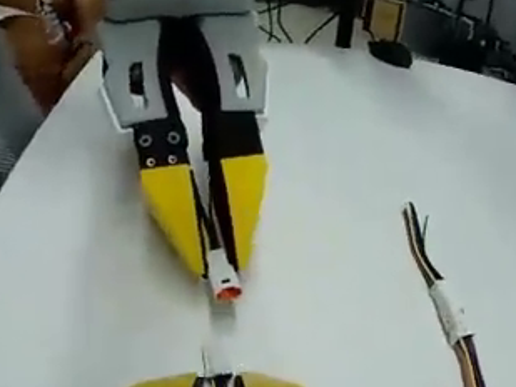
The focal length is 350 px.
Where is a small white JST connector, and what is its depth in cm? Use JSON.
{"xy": [222, 279], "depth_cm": 14.4}
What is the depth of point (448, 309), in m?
0.142
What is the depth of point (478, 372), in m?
0.115
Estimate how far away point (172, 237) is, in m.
0.145
